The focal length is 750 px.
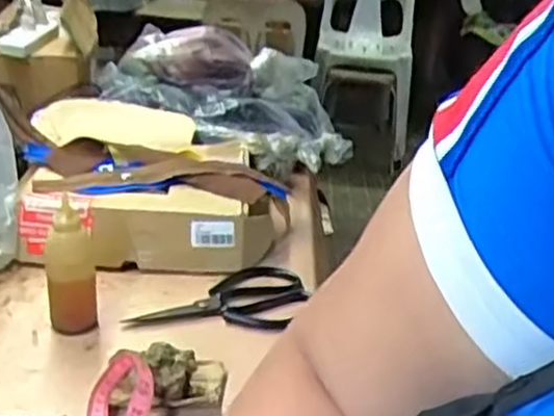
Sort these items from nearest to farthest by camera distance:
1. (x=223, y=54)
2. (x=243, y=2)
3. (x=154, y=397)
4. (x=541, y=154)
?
1. (x=541, y=154)
2. (x=154, y=397)
3. (x=223, y=54)
4. (x=243, y=2)

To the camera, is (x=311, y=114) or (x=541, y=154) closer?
(x=541, y=154)

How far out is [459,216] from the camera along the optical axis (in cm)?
24.4

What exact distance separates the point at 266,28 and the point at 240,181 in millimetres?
2068

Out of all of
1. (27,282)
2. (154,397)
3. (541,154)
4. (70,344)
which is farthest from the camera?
(27,282)

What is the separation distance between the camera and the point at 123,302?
822 millimetres

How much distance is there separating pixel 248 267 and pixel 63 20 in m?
0.496

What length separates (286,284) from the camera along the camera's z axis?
868mm

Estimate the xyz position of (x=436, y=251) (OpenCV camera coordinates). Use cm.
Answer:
(5.2, 1.4, 24.8)

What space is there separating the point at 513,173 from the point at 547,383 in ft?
0.224

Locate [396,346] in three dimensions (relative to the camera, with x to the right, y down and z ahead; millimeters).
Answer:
(42, 49, 267)

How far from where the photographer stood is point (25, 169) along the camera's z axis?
94.0 cm

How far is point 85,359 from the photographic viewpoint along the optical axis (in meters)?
0.735

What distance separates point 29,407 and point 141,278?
0.706 feet

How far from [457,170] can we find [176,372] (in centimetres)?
48.0

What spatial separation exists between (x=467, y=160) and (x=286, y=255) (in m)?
0.732

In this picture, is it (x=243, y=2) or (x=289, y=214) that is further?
(x=243, y=2)

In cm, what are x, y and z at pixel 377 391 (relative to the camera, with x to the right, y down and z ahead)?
(3.7, 6.8, 27.8)

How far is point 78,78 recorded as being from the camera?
1160 millimetres

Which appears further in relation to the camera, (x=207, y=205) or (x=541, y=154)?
(x=207, y=205)

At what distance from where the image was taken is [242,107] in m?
1.117

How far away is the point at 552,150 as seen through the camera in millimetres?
223

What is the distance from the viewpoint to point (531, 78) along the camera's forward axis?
228 mm
